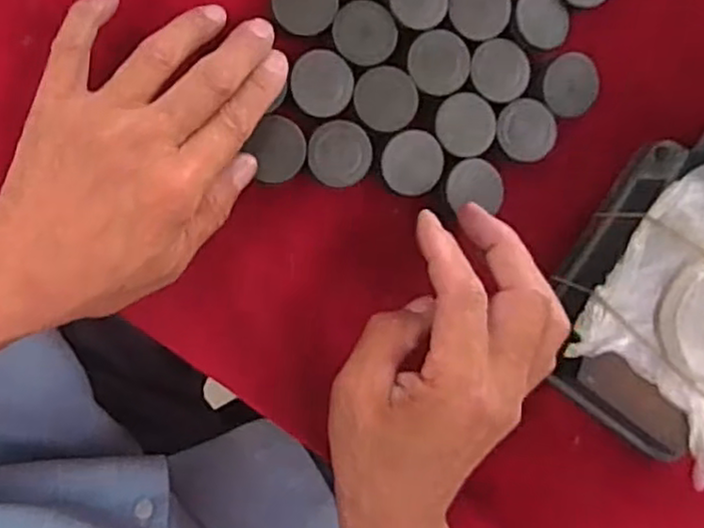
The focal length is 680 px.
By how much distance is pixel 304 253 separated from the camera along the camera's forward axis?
0.34 m

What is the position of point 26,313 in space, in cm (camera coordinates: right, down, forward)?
(-13.4, 2.1, 26.5)

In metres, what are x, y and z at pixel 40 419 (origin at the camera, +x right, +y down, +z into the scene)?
(-0.195, 0.098, 0.408)

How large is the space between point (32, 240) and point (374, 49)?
0.620ft

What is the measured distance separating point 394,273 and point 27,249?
17.6cm

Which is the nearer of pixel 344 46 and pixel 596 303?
pixel 344 46

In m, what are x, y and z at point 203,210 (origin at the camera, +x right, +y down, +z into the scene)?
(-0.067, -0.024, 0.300)

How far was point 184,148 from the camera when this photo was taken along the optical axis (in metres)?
0.28

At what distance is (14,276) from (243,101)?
0.414ft

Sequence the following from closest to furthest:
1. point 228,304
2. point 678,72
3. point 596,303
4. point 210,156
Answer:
point 210,156 → point 228,304 → point 596,303 → point 678,72

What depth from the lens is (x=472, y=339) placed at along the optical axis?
0.978 ft

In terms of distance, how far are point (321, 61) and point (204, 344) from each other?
0.15m

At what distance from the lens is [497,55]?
14.38 inches

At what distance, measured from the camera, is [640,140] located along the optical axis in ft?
1.33

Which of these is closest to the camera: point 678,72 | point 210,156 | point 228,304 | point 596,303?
point 210,156

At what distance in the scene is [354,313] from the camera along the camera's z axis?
1.150 ft

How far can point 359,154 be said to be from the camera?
343 millimetres

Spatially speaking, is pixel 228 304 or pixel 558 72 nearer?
pixel 228 304

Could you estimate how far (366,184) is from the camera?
347 millimetres

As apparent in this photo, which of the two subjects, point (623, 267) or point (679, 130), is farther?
point (679, 130)

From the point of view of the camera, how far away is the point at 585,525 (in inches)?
16.21

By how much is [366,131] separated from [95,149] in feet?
0.45

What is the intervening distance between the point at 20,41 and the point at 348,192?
177 mm
